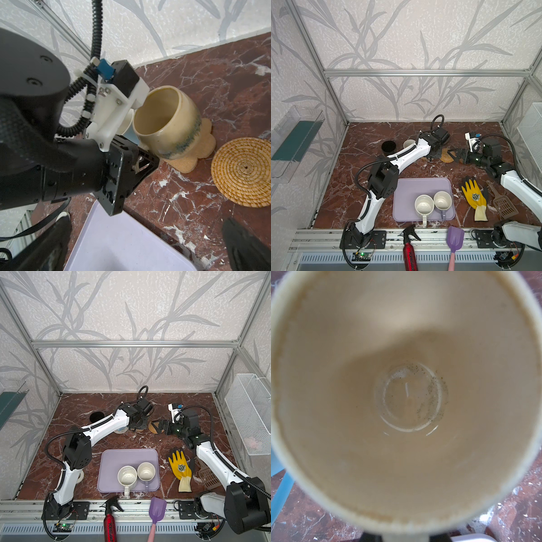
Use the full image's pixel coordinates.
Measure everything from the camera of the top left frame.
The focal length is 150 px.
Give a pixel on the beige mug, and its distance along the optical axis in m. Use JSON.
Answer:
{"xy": [167, 124], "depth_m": 0.192}

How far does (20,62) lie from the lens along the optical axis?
0.082 metres

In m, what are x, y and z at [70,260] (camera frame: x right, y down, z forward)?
(-0.161, 0.292, 0.390)

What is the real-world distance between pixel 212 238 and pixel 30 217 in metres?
0.725

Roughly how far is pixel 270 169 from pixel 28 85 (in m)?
0.297

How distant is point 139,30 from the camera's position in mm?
535

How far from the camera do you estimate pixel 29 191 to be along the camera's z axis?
4.92 inches

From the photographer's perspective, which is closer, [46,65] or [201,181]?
[46,65]

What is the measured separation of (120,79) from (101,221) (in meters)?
0.350

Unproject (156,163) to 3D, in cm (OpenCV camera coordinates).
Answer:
(3.3, 4.1, 23.6)

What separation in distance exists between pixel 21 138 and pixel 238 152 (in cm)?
29.3

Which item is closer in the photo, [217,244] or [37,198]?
[37,198]

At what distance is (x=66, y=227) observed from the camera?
0.297ft

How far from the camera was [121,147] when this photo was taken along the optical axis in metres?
0.159

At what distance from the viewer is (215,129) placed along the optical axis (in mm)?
302

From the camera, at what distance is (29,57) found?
0.088 meters

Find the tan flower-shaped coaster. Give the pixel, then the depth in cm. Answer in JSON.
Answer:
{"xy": [205, 143], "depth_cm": 29.6}

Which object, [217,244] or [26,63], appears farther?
[217,244]

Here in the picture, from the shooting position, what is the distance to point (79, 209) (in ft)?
1.555

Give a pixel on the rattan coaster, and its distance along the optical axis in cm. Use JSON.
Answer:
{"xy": [249, 171], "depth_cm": 23.1}
